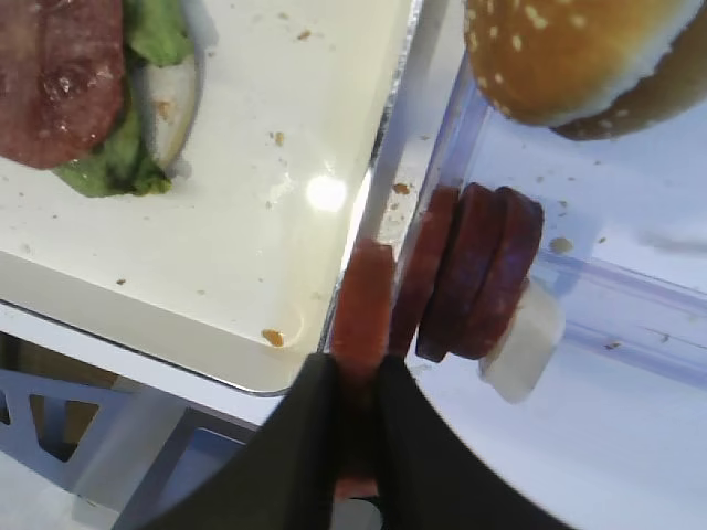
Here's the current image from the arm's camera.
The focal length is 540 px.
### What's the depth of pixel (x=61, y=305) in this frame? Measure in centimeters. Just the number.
24.9

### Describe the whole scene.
A dark gripper holds a reddish-brown slice above the edge of a shiny tray. In the tray is a partly built burger with green leaves and a reddish-brown slice on top. To the right, a clear container holds a sesame bun, more reddish-brown slices and a white piece, with crumbs scattered about.

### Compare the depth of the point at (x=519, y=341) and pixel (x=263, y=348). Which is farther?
pixel (x=263, y=348)

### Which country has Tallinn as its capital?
Estonia

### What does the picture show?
It shows a gripper holding a reddish-brown slice between a tray with a partly built burger and a container of burger parts.

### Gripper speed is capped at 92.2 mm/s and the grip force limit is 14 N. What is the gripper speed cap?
The gripper speed is capped at 92.2 mm/s.

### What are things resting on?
The items are in a shiny light-coloured tray and a clear plastic container with dividers.

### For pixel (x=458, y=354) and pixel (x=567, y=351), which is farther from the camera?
pixel (x=567, y=351)

